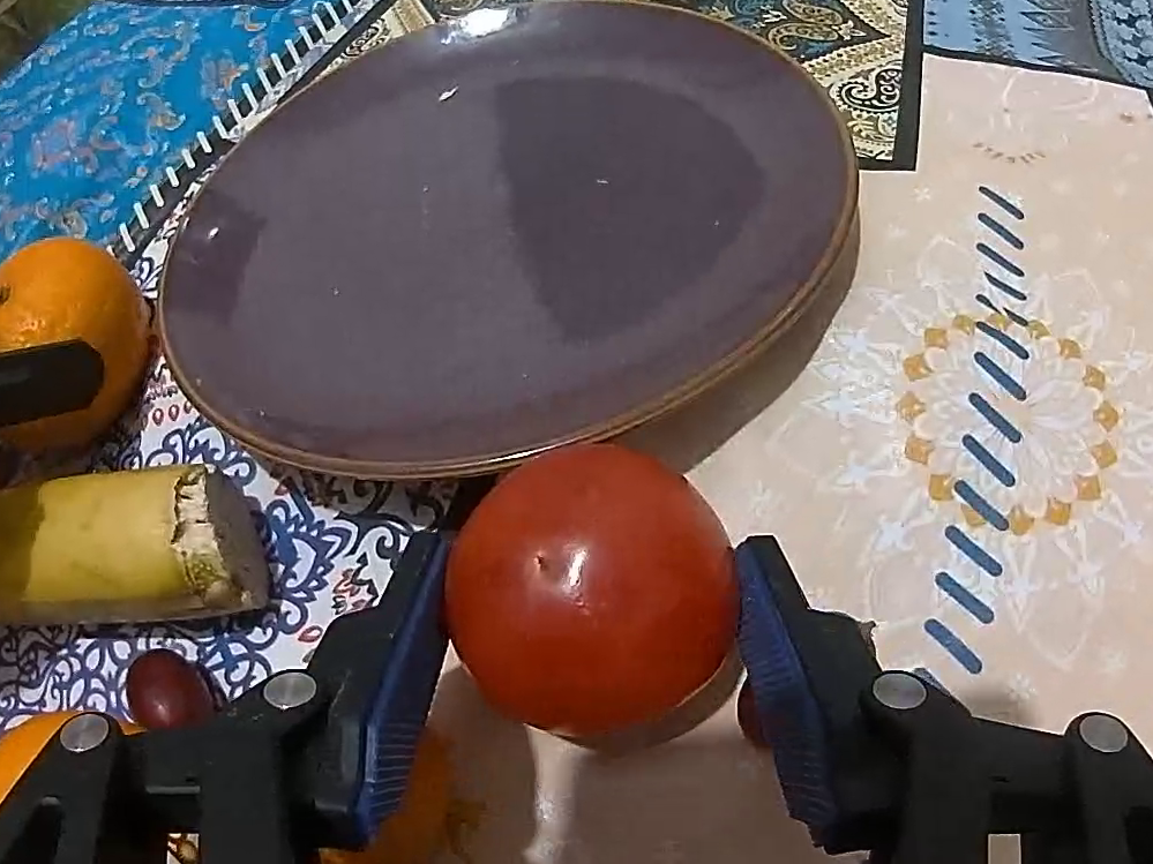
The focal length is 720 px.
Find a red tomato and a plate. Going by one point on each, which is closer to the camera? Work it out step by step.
Red tomato: at (592, 587), depth ≈ 9.9 cm
Plate: at (492, 241), depth ≈ 18.7 cm
Depths: 9.9 < 18.7
Closer: red tomato
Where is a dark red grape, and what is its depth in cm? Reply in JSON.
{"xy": [164, 684], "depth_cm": 12.0}
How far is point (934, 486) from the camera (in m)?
0.133
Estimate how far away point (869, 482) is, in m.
0.136
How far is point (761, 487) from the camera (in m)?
0.140
